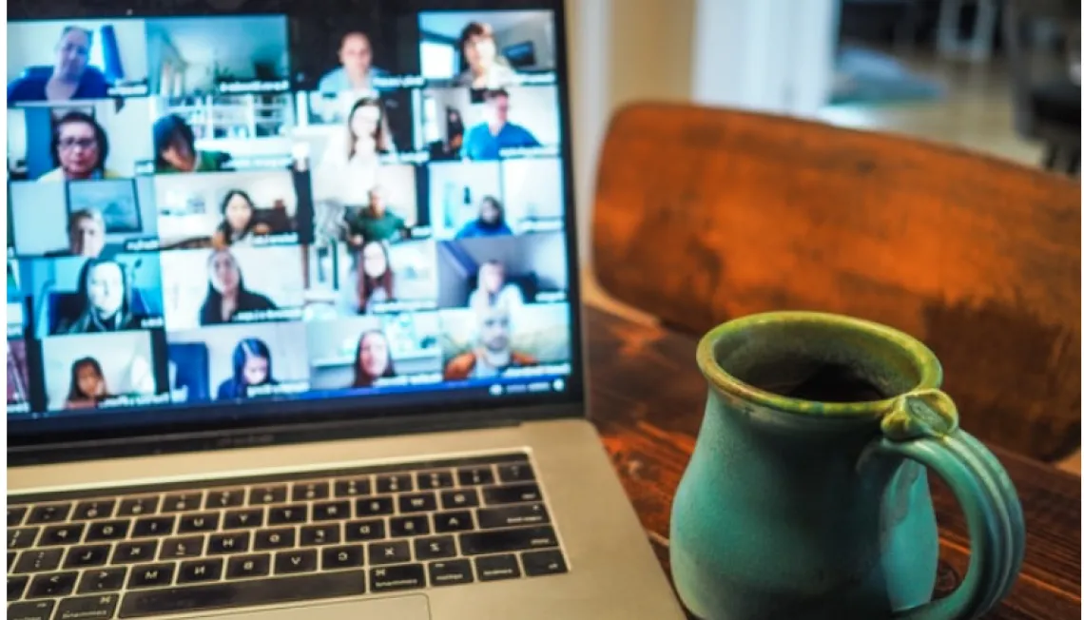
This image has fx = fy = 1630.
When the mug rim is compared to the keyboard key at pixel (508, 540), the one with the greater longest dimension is the mug rim.
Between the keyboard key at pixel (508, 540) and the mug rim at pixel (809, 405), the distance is 0.16 meters.
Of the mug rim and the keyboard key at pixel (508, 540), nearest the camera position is the mug rim.
